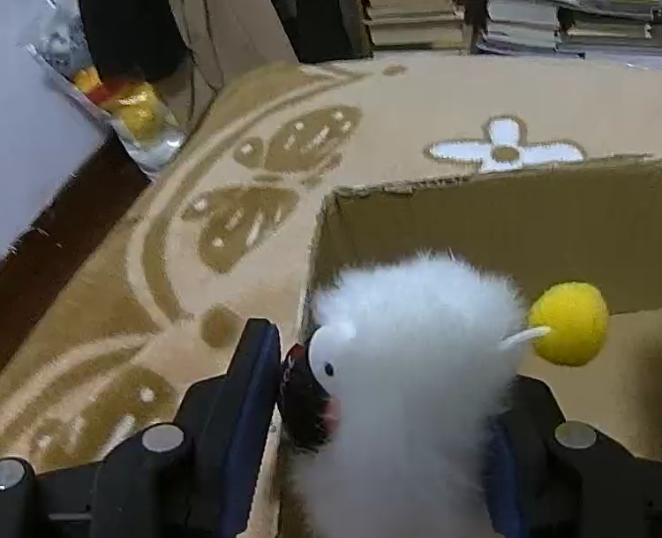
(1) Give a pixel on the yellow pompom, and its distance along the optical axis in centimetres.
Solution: 570,325, 8.9 centimetres
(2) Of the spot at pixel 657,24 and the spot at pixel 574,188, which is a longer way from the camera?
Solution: spot at pixel 657,24
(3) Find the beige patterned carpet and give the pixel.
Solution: 464,122
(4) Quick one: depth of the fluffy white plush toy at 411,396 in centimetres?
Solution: 8.2
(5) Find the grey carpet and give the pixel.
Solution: not in the image
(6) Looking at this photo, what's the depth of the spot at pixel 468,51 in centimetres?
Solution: 102.5
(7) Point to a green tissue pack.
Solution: not found
